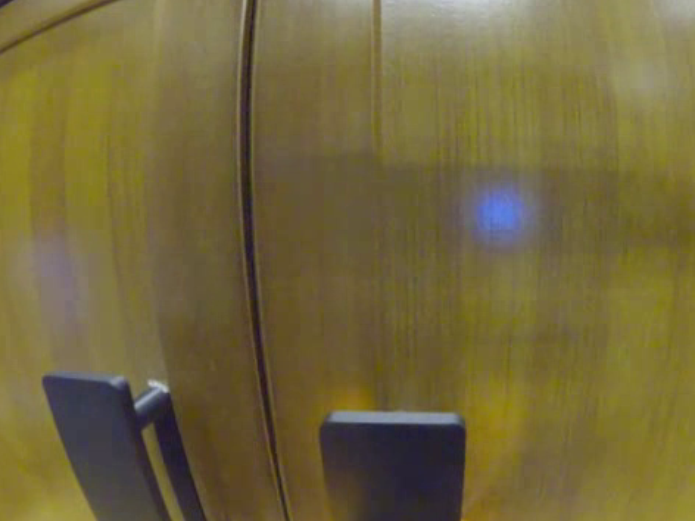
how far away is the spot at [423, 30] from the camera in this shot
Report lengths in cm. Somewhere near 11.3 cm.
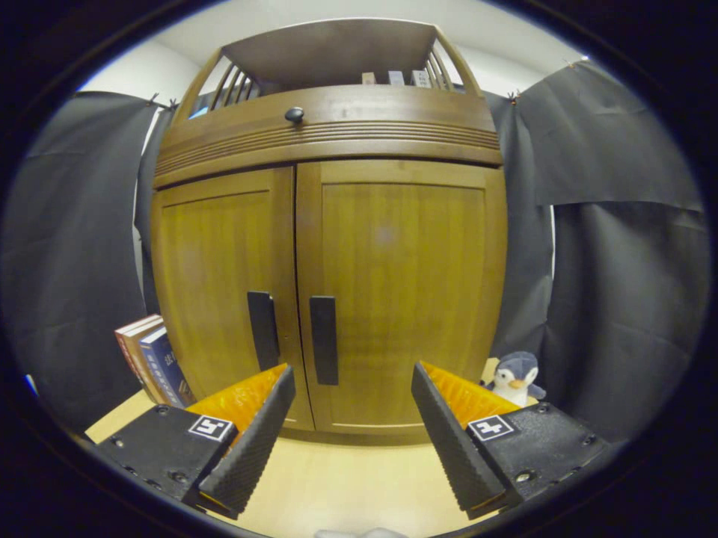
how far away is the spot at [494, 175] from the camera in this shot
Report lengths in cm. Somewhere near 26.5 cm.
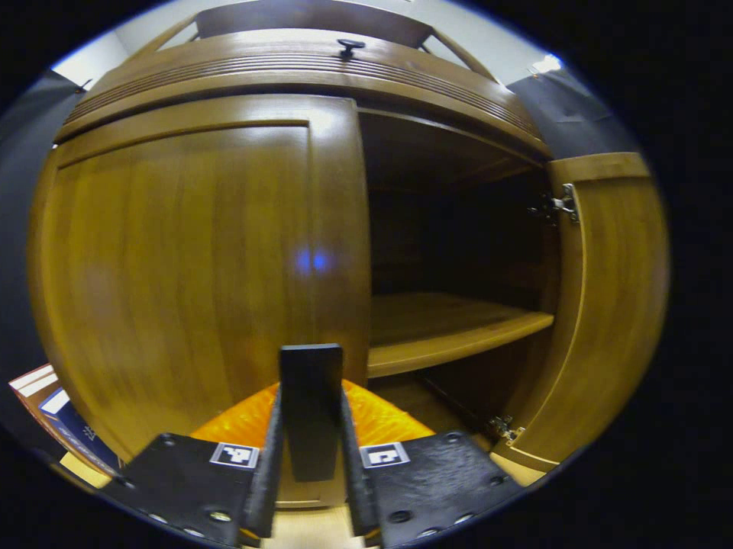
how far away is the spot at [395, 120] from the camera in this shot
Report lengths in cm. Somewhere near 16.2 cm.
